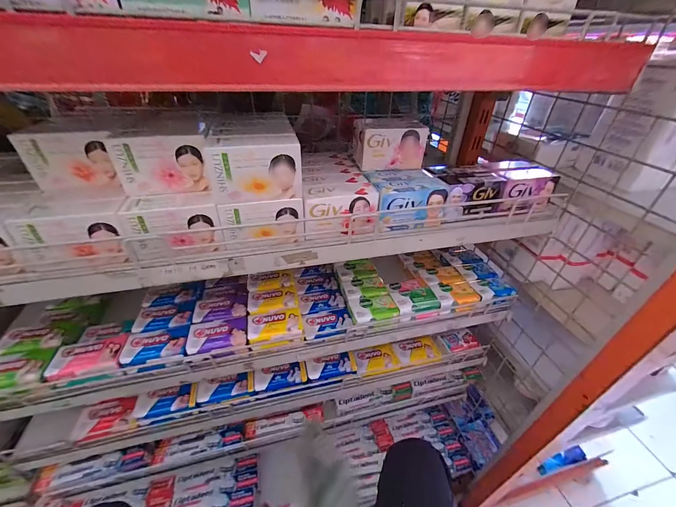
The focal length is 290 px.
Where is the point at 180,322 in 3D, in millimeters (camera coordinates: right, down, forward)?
(-243, 106, 448)

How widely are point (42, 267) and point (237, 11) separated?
0.31 metres

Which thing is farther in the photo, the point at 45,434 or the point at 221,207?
the point at 45,434

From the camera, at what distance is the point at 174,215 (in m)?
0.30

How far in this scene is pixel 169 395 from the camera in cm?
49.9

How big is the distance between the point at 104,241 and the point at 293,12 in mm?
285

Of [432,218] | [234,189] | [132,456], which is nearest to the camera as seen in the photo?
[234,189]

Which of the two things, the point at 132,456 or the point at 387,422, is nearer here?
the point at 132,456

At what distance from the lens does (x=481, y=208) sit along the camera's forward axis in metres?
0.41

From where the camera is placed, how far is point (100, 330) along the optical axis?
1.469ft

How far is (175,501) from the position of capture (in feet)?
2.30

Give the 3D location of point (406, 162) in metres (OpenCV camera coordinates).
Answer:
(0.098, -0.129, 0.413)

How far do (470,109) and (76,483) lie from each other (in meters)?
1.00

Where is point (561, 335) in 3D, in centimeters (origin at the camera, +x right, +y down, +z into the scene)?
(39.3, 14.5, 50.9)

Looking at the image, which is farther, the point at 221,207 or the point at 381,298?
the point at 381,298

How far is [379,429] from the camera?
0.89 m

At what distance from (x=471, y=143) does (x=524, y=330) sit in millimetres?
399

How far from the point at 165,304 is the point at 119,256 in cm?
19.8

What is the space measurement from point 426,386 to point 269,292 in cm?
46.6

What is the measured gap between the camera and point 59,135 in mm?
300

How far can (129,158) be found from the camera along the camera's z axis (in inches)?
11.76

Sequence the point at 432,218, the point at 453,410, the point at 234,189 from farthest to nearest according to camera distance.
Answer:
1. the point at 453,410
2. the point at 432,218
3. the point at 234,189

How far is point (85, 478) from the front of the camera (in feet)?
1.70
